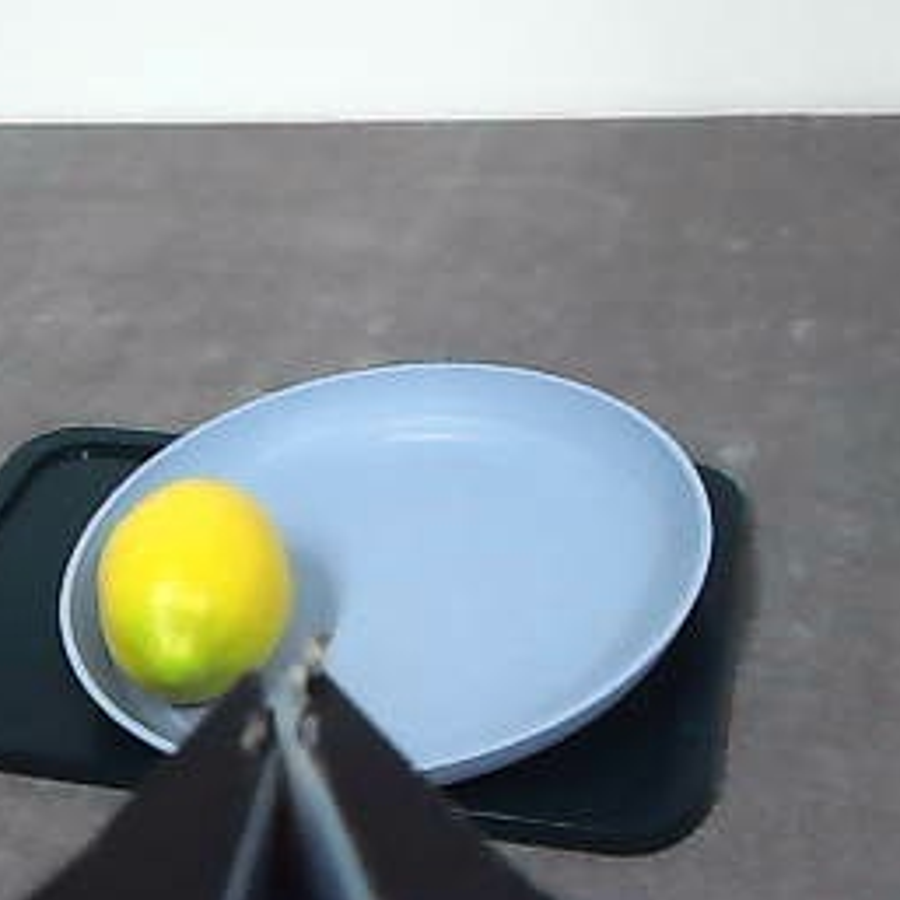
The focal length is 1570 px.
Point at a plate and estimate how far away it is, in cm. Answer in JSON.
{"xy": [502, 534], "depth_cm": 50.4}
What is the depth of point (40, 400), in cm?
63.4
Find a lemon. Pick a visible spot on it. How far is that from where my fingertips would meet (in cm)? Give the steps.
Where the fingertips would meet: at (296, 787), depth ≈ 12.3 cm
Lemon: at (197, 579), depth ≈ 43.9 cm
Ahead = object depth − fingertip depth = 43.9 − 12.3 = 31.6 cm
Right of the fingertips ≈ -2.5 cm
Down from the fingertips ≈ 1.8 cm
Total distance = √(ahead² + right² + down²) = √(31.6² + (-2.5)² + 1.8²) = 31.7 cm
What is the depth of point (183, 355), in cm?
64.7
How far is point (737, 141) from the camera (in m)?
0.738
